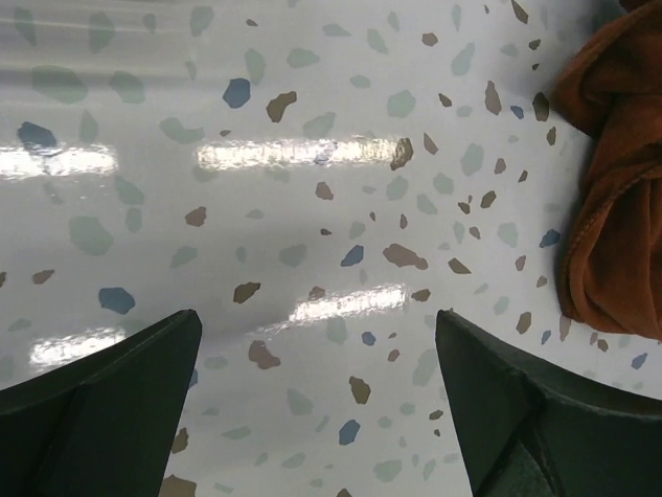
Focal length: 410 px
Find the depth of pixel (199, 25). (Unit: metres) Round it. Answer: 0.19
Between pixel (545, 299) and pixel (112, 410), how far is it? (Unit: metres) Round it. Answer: 0.28
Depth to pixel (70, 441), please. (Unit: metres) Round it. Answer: 0.08
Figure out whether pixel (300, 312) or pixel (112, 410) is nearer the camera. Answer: pixel (112, 410)
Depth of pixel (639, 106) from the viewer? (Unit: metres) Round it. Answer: 0.25
